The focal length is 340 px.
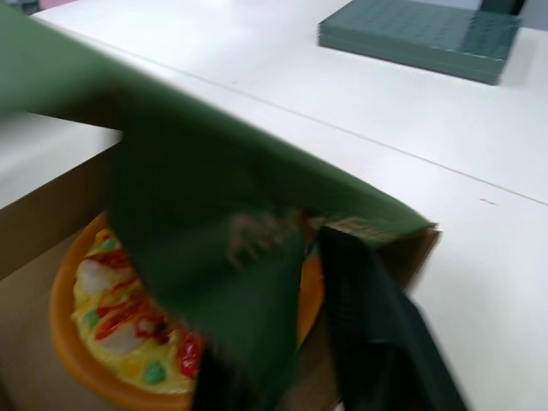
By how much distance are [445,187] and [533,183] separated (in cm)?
7.4

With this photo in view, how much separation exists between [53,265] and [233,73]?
293mm

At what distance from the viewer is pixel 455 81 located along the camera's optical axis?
0.391 m

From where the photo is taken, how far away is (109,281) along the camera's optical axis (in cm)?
19.4

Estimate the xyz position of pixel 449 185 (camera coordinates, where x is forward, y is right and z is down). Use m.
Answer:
(0.275, 0.145, -0.018)

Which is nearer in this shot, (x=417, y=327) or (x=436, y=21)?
(x=417, y=327)

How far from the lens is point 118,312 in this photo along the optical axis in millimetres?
182

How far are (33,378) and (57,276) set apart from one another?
62 millimetres

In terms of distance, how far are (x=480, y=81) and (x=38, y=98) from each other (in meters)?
0.439

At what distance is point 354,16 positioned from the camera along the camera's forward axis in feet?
1.505

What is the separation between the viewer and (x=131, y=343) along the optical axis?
6.79 inches

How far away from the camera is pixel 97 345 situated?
0.172 meters

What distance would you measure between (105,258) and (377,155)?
9.16 inches

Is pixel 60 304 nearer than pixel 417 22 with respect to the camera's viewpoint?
Yes

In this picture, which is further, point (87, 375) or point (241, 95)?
point (241, 95)

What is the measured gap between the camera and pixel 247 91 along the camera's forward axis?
385mm

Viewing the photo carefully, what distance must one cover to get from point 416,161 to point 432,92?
0.131 metres

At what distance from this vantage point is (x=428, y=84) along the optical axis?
15.28 inches

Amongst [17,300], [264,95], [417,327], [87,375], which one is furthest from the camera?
[264,95]

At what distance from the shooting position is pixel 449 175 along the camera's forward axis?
0.928 ft

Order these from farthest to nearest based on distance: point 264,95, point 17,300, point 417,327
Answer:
point 264,95
point 17,300
point 417,327

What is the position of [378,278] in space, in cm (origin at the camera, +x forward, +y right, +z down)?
(7.0, 2.2, 1.5)

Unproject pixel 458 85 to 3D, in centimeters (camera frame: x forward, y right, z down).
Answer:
(38.5, 21.3, -14.1)
